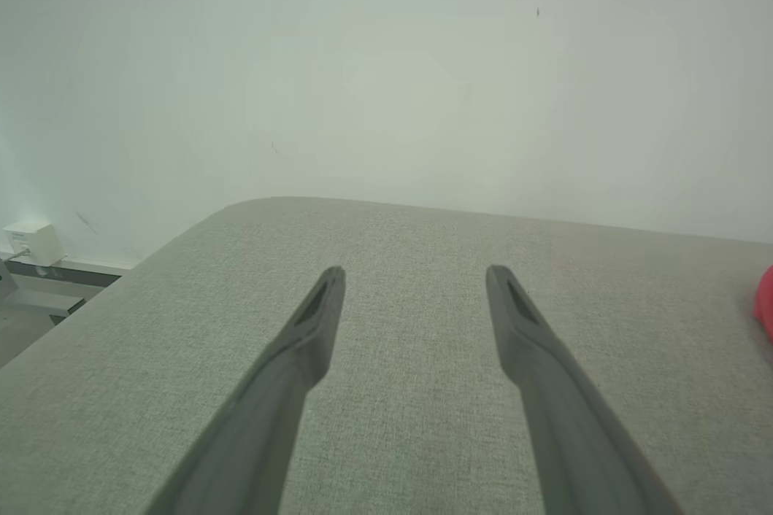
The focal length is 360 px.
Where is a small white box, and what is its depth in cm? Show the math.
Position in the image: (33, 236)
Endpoints: (26, 223), (44, 266)
Size in pixels = √((44 - 26)² + (266 - 223)²) = 47 px
Physical size ≈ 9.9 cm
Distance = focal length × physical size / size in pixels = 360 × 9.9 / 47 = 75.8 cm
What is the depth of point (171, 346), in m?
0.24
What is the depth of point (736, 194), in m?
0.56
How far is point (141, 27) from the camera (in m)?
0.53
